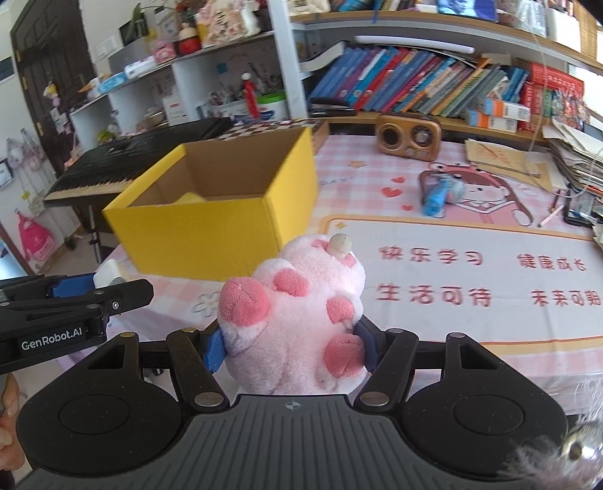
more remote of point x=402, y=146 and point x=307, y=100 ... point x=307, y=100
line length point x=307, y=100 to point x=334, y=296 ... 28.7 inches
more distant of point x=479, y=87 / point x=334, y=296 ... point x=479, y=87
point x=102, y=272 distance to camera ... 7.1 inches
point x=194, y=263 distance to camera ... 13.3 inches
